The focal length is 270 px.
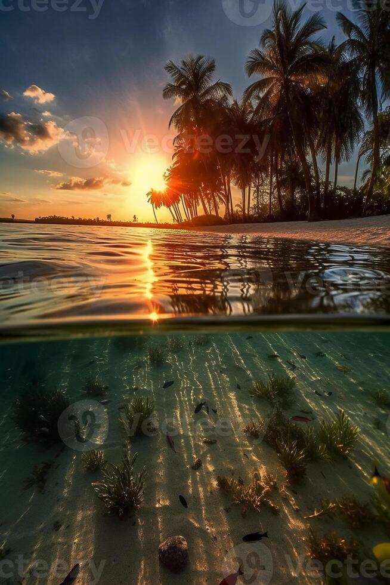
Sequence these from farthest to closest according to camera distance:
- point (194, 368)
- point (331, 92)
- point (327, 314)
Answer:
point (331, 92)
point (194, 368)
point (327, 314)

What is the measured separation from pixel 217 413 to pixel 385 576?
165 inches

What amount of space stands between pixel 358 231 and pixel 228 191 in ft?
74.7

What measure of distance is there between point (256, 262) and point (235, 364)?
6.05 meters

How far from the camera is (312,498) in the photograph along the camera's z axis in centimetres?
505

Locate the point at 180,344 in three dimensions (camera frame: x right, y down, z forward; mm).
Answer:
(-655, 2313, 12086)

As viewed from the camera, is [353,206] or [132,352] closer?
[132,352]

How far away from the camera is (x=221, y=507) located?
482 centimetres

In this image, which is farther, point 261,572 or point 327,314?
point 261,572

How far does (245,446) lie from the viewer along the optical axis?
20.4ft

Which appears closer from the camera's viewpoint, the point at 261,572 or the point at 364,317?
the point at 364,317

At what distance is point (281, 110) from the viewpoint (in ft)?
78.9

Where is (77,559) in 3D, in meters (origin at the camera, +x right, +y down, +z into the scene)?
(-1.81, 4.10, 4.14)

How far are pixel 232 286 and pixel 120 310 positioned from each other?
64.1 inches

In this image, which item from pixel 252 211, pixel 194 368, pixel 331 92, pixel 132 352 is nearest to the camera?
pixel 194 368

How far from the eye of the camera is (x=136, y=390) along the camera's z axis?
349 inches

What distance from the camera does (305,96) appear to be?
22.4 meters

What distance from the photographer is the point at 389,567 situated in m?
4.03

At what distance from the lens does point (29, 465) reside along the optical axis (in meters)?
6.04

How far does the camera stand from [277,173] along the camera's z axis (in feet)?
83.6

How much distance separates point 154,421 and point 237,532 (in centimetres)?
324

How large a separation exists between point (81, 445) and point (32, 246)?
5.06 meters

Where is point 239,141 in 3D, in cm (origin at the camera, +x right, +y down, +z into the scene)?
(471, -1597, 2858)
